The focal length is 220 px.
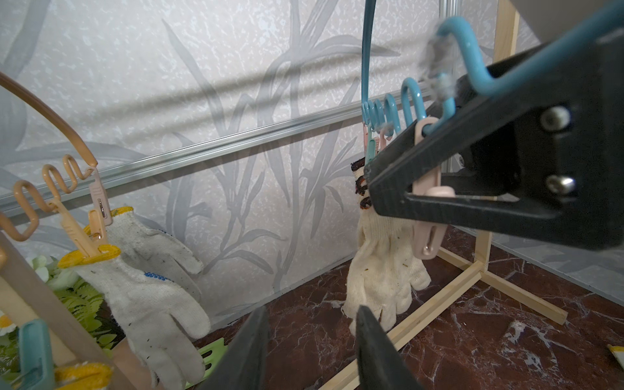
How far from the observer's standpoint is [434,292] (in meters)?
0.498

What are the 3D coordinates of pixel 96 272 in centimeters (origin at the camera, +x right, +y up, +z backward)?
(-22.5, -7.7, -22.9)

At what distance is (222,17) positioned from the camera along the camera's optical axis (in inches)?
15.69

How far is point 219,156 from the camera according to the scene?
0.464 metres

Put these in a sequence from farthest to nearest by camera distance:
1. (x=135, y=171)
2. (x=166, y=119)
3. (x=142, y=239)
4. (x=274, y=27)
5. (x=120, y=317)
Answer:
(x=274, y=27), (x=166, y=119), (x=135, y=171), (x=142, y=239), (x=120, y=317)

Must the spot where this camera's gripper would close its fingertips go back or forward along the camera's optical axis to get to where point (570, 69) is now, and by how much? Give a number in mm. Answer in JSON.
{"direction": "back", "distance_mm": 32}

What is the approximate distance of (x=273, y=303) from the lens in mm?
559

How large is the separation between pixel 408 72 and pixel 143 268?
0.720 metres

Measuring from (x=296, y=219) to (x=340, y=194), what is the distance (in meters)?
0.142

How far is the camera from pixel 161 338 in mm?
274

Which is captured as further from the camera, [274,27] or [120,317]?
[274,27]

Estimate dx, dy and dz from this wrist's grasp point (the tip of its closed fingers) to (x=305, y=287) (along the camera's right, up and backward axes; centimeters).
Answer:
(-1.4, -18.1, -48.7)

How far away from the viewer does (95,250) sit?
0.741 ft

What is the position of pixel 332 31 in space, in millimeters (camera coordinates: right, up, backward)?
(47, 337, -483)

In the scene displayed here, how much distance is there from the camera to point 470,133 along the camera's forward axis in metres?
0.080

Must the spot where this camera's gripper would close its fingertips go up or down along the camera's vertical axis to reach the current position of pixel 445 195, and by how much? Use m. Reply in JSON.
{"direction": "up", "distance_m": 0.050}

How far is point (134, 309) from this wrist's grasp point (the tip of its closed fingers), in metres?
0.263

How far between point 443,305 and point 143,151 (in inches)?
25.69

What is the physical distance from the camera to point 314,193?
1.909ft

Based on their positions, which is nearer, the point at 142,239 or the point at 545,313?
the point at 142,239

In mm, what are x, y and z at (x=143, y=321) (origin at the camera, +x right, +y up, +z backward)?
(-198, -141, -258)

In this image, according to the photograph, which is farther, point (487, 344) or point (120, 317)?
point (487, 344)

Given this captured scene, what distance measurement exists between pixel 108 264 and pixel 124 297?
4.3 centimetres

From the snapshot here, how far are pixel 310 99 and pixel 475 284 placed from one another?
542 millimetres

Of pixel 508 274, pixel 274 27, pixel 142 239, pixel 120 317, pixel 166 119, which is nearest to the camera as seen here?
pixel 120 317

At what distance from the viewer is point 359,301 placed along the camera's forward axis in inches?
6.95

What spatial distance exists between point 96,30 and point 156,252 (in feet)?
1.111
